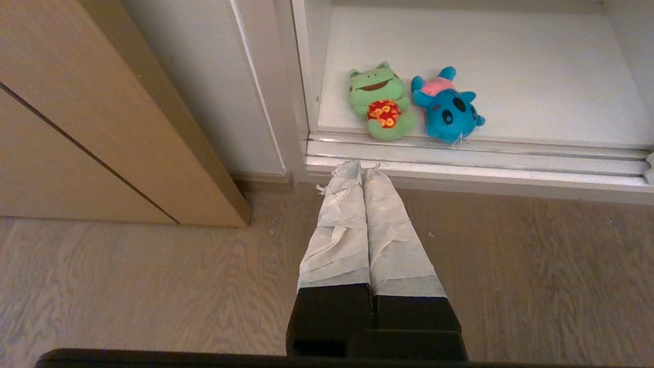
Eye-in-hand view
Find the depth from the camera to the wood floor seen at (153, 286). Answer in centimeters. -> 70.9 centimeters
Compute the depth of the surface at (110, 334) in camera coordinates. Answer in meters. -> 0.672 meters
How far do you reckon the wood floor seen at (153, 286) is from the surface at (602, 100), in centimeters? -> 112.9 centimeters
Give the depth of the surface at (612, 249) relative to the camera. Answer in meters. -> 0.723 meters
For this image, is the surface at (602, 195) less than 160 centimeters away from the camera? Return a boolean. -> true
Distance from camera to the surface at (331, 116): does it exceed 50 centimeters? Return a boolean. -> true
